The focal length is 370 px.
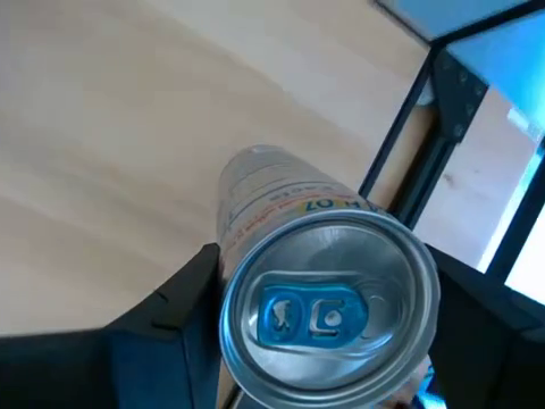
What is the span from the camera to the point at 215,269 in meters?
0.09

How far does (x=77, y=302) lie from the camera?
269 millimetres

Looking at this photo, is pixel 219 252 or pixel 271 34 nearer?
pixel 219 252

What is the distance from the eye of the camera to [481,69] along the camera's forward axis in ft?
1.06

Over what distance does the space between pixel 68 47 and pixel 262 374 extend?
21.1 cm

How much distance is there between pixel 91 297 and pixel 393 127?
26.1cm

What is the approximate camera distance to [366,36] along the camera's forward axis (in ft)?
0.84

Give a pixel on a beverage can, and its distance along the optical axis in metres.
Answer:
(317, 300), 0.082 metres

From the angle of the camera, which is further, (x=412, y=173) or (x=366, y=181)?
(x=412, y=173)

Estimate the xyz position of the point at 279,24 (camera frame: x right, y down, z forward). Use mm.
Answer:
(5, -118, 239)

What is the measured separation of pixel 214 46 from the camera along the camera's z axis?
9.06 inches

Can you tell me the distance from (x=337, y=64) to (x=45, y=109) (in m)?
0.18

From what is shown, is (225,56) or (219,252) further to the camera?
(225,56)

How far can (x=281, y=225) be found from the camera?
0.08 meters

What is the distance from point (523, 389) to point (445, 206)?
1.018 feet

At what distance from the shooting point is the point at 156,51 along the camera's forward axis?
222mm

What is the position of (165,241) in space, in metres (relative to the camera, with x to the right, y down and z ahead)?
(-0.081, 0.028, 0.280)

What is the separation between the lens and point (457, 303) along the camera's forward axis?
8.1cm
